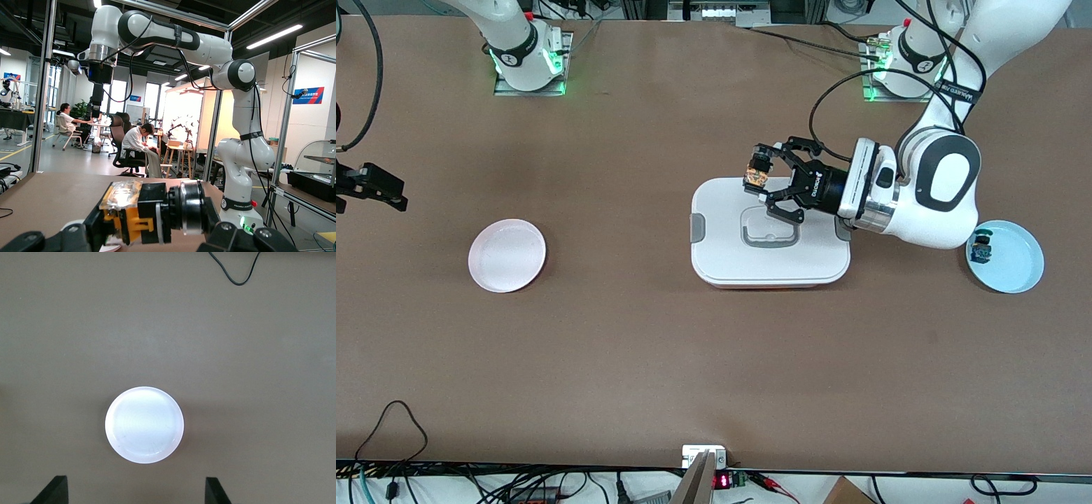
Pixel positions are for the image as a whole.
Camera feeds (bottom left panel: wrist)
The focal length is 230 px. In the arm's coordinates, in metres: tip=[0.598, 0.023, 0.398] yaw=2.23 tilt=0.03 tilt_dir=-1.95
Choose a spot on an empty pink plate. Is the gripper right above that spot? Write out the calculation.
Empty pink plate: pixel (145, 423)
Spot straight below the gripper: (150, 408)
Offset right in the image ≈ -0.014 m
Offset up in the image ≈ -0.038 m
Image right, in the arm's axes = (cos(yaw), sin(yaw)) = (cos(2.23), sin(2.23)) = (-0.612, 0.790)
Image up, in the arm's axes = (-sin(yaw), cos(yaw)) = (-0.790, -0.612)
Move = offset right * image right + offset up * image up = -0.014 * (-0.612, 0.790) + (-0.038) * (-0.790, -0.612) = (0.039, 0.012) m
New position = tip + move = (0.598, 0.023) + (0.039, 0.012) = (0.637, 0.035) m
Distance to move = sqrt(0.039^2 + 0.012^2) = 0.041 m
Lined up (within 0.02 m)? 0.041 >= 0.02, so no
